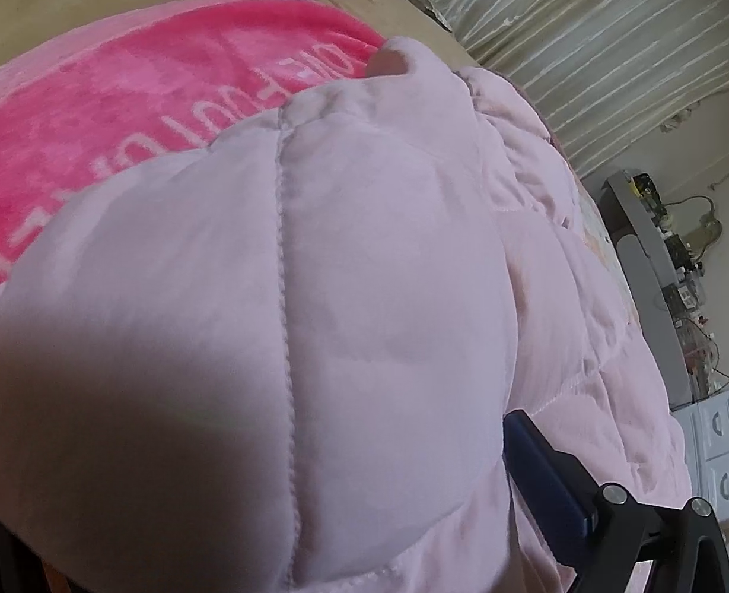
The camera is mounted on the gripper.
(1) How far does the point at (311, 552) sit from the point at (496, 153) (mm)? A rough figure will do.
Solution: I get 156 mm.
(2) What depth would a depth sensor at the camera report for the point at (311, 552) (mm)? A rough figure will do.
Solution: The camera is 50 mm from the point at (311, 552).
(3) how far the point at (314, 19) from the point at (636, 196)
(in mm) A rough figure will do.
Solution: Somewhere around 2633 mm.
(4) From this vantage point, how far off is the point at (496, 153) (mm)? A rough figure will do.
Solution: It's 144 mm away.
